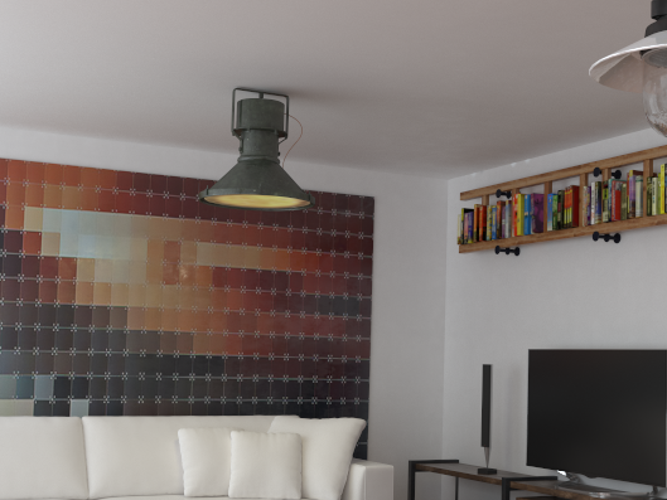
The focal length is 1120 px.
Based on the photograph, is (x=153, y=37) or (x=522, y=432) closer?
(x=153, y=37)

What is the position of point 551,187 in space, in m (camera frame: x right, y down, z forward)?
(1.33, -0.38, 6.75)

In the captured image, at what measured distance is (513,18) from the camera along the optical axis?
4310mm

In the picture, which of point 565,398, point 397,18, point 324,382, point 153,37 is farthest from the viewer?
point 324,382

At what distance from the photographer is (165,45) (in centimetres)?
490

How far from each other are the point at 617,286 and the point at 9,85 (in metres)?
3.45

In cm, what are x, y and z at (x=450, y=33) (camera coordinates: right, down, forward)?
(48, -88, 454)

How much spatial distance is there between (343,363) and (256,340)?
2.14ft

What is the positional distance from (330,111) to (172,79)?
3.11ft

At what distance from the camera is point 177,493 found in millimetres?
6170

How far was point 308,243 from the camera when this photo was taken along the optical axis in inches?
299

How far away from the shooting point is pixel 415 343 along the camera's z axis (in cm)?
789

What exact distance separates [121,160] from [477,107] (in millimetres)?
2441

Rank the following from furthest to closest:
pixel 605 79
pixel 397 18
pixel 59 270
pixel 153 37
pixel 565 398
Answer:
1. pixel 59 270
2. pixel 565 398
3. pixel 153 37
4. pixel 397 18
5. pixel 605 79

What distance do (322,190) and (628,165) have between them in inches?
90.7

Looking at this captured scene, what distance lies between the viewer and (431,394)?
792cm

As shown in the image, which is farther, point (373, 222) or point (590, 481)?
point (373, 222)

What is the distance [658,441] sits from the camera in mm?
5622

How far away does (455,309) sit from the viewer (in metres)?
7.89

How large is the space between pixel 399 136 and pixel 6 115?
2.24m

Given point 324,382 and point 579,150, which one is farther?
point 324,382

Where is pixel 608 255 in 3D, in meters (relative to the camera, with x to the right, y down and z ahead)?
(1.59, 0.03, 6.40)

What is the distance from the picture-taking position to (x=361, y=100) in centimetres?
576
